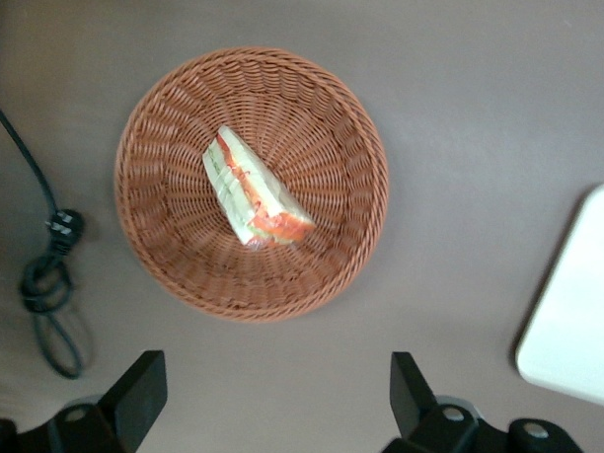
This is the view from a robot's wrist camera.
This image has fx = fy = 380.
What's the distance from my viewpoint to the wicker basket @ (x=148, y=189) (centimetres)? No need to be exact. Around 44 cm
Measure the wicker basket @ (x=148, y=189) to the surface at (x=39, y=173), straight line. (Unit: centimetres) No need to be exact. Around 14 cm
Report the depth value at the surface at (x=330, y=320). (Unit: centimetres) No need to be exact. Around 49 cm
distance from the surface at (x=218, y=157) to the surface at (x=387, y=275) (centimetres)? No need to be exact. Around 25 cm
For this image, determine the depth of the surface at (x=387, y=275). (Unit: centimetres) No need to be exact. Around 48 cm
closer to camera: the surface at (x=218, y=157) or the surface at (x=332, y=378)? The surface at (x=218, y=157)
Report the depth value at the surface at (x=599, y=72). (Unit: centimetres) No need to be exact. Around 43 cm
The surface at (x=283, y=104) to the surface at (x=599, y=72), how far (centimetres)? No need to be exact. Around 36 cm
